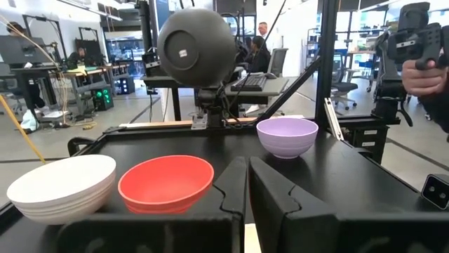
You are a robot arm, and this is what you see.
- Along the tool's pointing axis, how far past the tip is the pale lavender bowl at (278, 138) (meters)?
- around 0.382 meters
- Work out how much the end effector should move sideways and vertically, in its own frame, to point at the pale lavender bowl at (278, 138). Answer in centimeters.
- 10.6 centimeters to the right; 14.0 centimeters down
